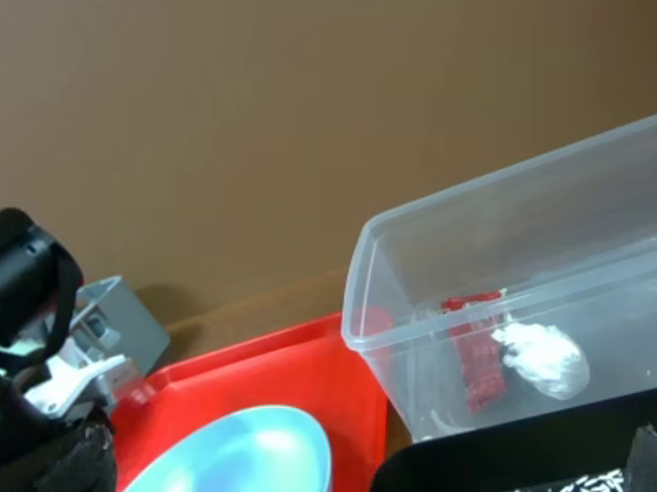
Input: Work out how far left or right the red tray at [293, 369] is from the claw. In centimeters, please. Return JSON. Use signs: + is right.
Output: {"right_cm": -7.2}
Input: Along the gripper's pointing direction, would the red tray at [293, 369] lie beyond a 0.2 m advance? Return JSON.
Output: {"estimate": true}
